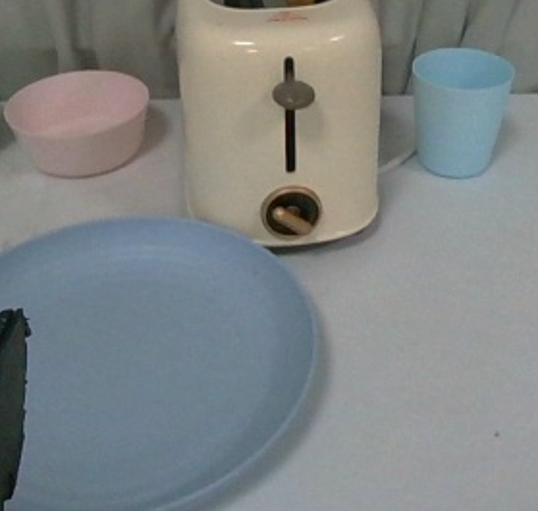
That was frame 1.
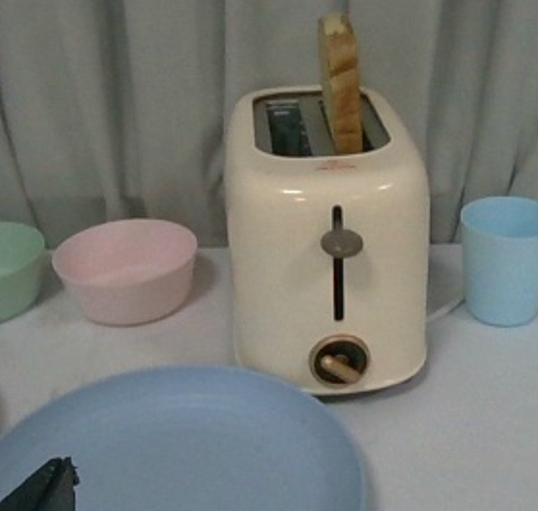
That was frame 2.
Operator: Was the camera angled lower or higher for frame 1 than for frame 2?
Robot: Lower.
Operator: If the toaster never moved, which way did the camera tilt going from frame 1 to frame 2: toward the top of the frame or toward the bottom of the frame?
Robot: Toward the top of the frame.
